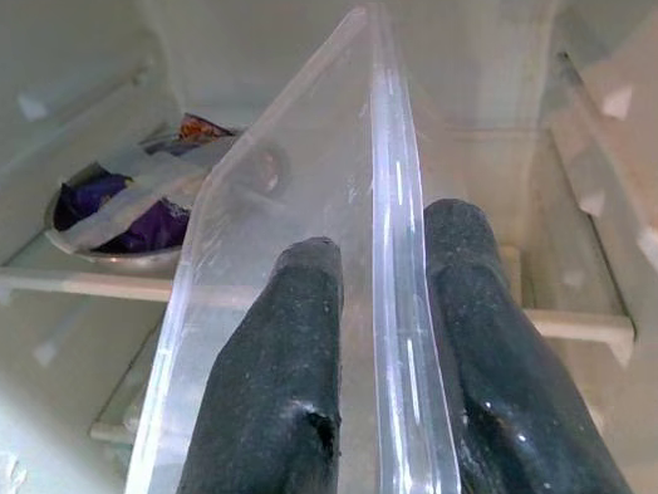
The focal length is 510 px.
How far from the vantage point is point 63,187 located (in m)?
0.363

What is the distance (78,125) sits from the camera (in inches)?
15.33

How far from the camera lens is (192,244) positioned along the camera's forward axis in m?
0.209

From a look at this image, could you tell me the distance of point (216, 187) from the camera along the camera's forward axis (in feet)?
0.718

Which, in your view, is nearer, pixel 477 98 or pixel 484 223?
pixel 484 223

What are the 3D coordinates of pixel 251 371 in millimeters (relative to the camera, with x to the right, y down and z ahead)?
(-10, 15, 63)

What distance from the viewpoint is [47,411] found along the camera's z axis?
0.392 m

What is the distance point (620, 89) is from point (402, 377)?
265 millimetres

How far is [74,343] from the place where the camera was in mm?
411

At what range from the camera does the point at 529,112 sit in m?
0.417

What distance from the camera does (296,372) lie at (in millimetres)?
62

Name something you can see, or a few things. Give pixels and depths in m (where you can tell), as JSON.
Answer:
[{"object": "bowl", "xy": [138, 219], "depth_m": 0.316}, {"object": "clear plastic container", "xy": [289, 181]}]

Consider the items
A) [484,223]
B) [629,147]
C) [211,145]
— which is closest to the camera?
[484,223]

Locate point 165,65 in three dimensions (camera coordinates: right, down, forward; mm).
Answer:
(-158, -174, 478)

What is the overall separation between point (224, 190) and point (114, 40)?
0.952ft

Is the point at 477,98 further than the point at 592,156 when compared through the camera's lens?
Yes

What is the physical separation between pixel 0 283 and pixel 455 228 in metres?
0.345

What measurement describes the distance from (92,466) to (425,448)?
18.20 inches
